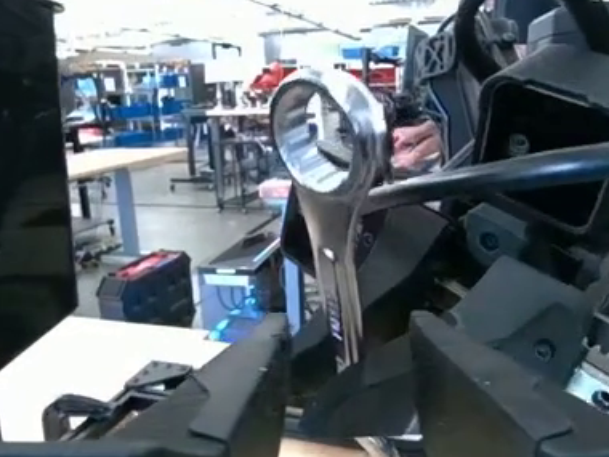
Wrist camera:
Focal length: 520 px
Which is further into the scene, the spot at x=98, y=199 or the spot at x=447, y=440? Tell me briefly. The spot at x=98, y=199, I'd say.
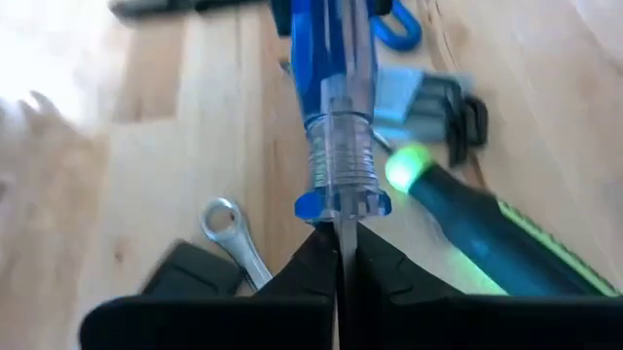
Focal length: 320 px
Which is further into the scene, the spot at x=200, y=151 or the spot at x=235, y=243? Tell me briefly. The spot at x=200, y=151, I'd say.
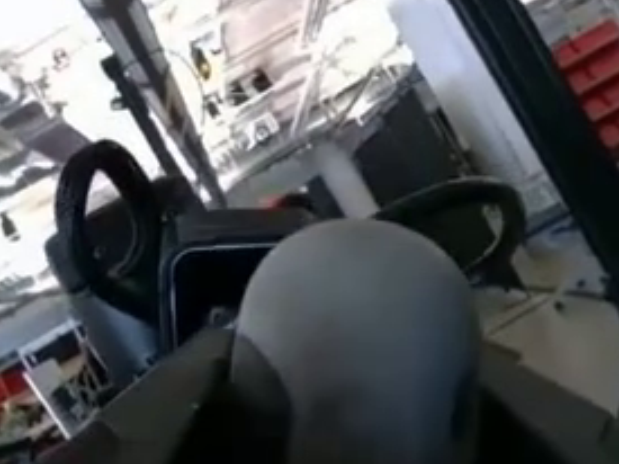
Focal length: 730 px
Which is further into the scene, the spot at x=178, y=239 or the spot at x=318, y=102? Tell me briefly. The spot at x=318, y=102, I'd say.
